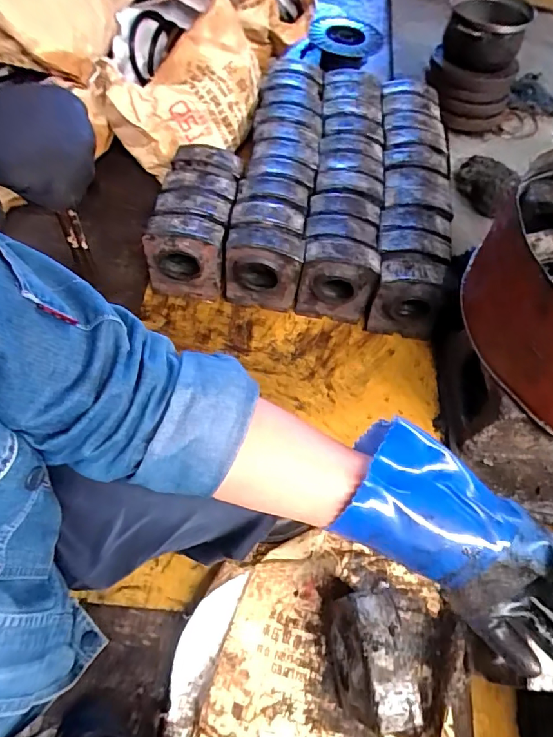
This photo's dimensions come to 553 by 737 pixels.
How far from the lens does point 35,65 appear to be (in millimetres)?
1108

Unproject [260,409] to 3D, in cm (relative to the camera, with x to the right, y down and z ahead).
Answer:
(-1.2, 3.0, 35.6)

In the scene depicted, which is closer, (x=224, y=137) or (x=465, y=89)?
(x=224, y=137)

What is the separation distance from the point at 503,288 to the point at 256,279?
0.485 m

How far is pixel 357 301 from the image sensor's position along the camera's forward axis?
39.96 inches

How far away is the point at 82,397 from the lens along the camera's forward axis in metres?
0.274

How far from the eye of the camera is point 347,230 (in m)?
0.990

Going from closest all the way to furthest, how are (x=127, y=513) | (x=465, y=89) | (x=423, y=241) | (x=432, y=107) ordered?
(x=127, y=513), (x=423, y=241), (x=432, y=107), (x=465, y=89)

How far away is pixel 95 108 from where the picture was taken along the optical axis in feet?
3.997

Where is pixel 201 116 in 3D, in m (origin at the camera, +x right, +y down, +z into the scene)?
(-0.184, -0.617, 1.169)

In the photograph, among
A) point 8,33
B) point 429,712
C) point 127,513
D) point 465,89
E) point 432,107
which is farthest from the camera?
point 465,89

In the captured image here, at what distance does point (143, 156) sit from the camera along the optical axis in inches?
47.45

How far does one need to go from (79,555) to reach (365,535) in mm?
270

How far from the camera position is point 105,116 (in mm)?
1204

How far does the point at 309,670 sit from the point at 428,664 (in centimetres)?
18.6

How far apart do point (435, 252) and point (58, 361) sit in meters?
0.850

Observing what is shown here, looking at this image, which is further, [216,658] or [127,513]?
[216,658]

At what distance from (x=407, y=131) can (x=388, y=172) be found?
0.173 metres

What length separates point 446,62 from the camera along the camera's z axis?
1.422 m

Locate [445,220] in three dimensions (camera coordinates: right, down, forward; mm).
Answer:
(366, -320, 1034)

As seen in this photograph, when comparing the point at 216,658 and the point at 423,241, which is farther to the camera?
the point at 423,241

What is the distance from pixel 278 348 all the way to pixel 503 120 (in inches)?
43.35

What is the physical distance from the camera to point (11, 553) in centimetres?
31.2
